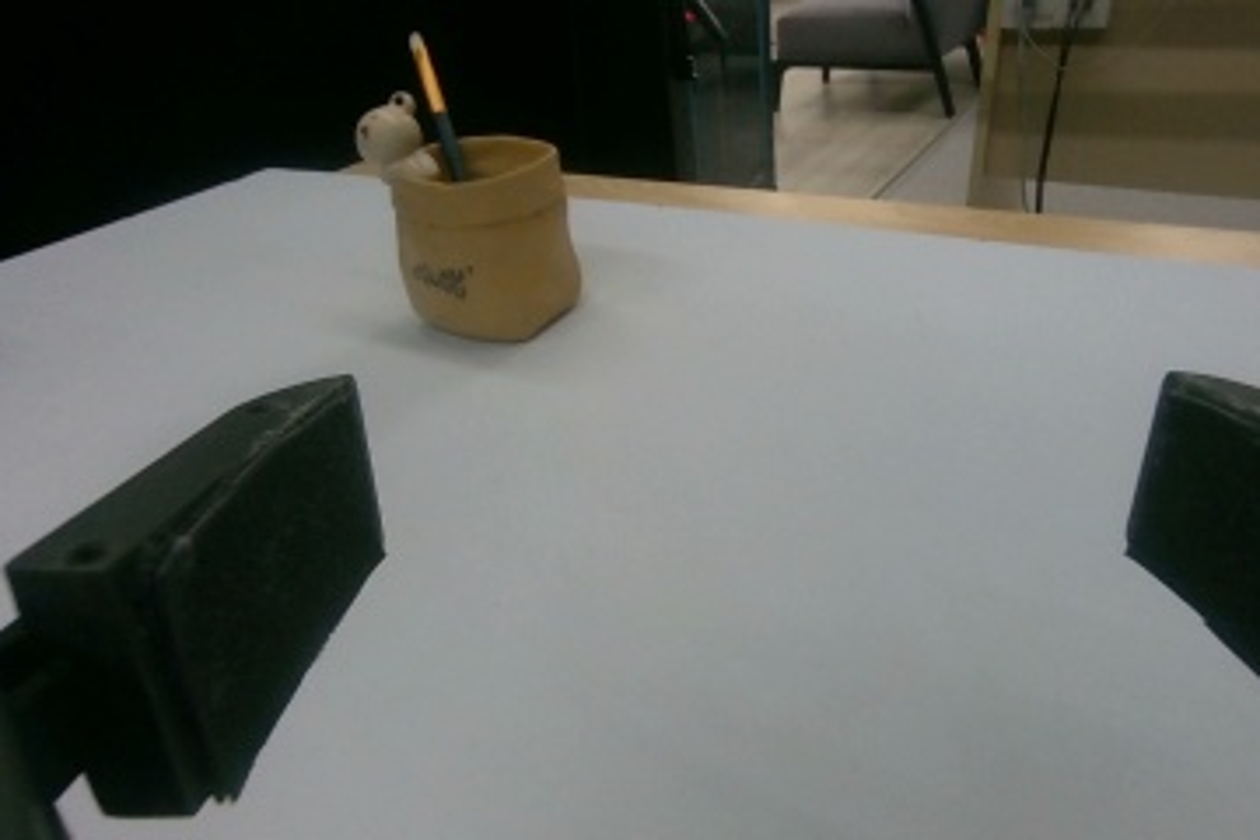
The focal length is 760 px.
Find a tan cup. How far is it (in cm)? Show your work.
Location: (491, 271)
Endpoints: (401, 250), (568, 229)
Span in pixels = √((568 − 401)² + (250 − 229)²) = 168 px
True span ≈ 7.7 cm
Distance from the camera = focal length × true span / span in pixels = 760 × 7.7 / 168 = 34.8 cm
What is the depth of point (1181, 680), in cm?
18.0
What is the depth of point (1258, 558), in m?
0.071
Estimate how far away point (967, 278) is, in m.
0.371
